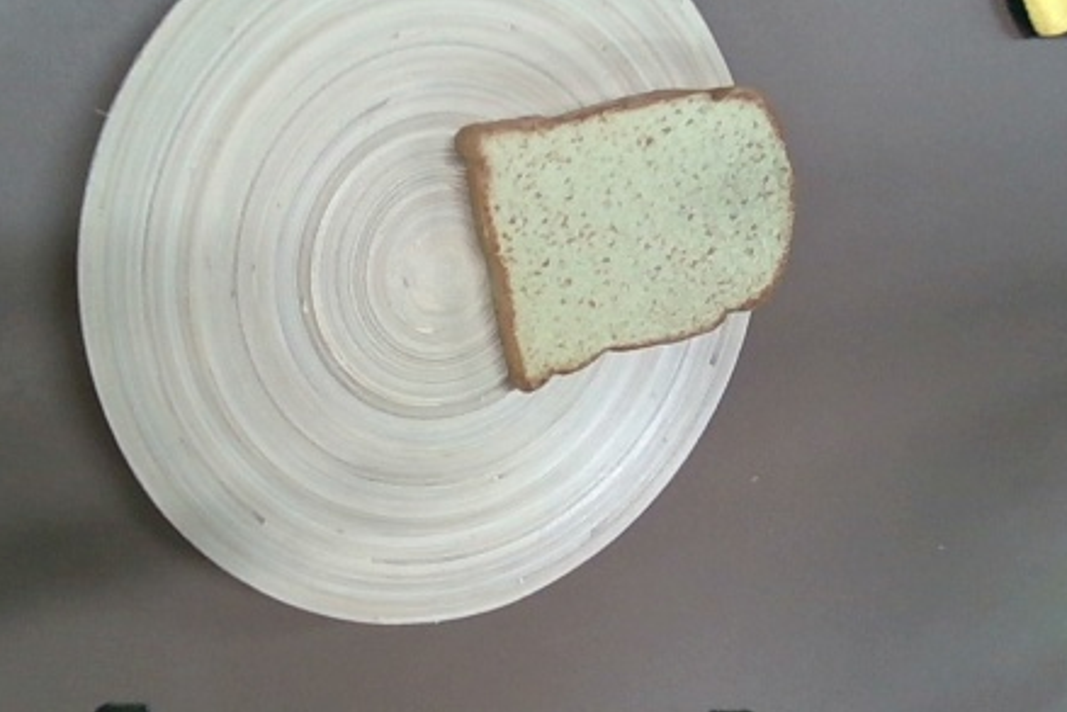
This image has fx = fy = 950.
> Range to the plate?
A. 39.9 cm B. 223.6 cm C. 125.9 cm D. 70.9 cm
A
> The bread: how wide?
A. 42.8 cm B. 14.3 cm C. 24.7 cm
B
